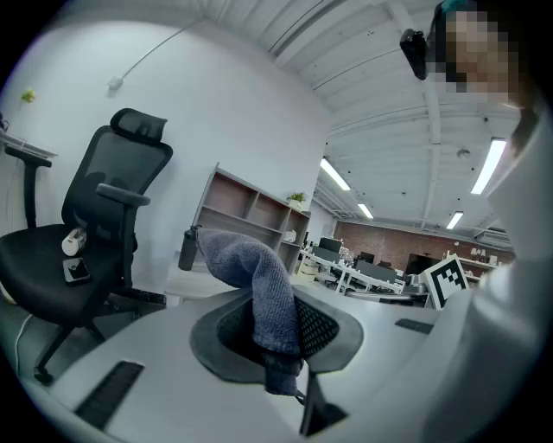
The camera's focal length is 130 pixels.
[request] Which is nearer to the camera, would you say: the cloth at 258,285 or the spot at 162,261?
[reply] Looks like the cloth at 258,285.
